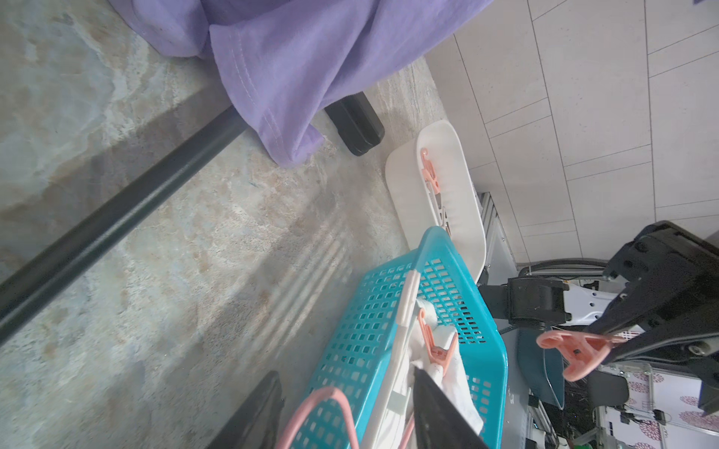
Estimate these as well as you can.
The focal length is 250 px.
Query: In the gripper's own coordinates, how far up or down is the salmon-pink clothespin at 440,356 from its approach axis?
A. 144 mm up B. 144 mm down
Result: B. 144 mm down
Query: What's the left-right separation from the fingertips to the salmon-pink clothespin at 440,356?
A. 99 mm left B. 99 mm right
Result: B. 99 mm right
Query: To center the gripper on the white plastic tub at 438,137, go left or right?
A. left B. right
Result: B. right
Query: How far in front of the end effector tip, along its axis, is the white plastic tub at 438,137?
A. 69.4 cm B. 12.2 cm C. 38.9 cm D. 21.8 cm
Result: C. 38.9 cm
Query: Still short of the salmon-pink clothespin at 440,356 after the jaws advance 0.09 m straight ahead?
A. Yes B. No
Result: A. Yes
